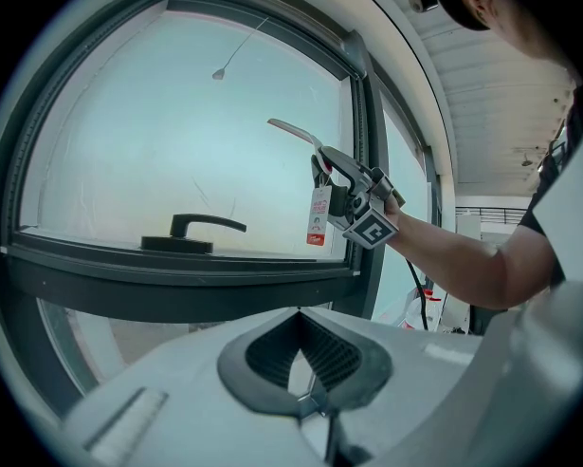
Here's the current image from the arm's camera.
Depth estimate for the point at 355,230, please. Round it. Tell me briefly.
The depth is 21 cm.
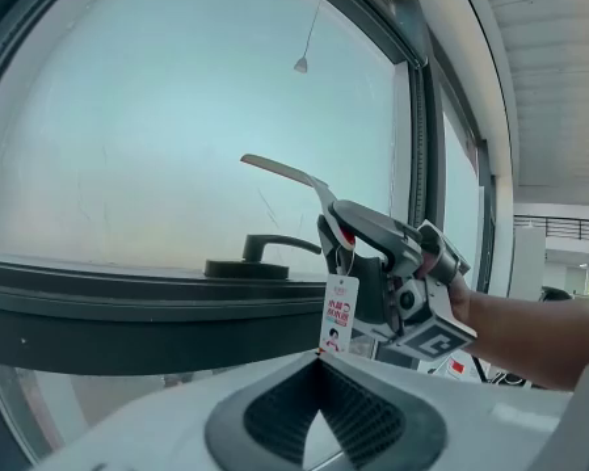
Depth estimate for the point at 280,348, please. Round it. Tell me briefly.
The depth is 25 cm.
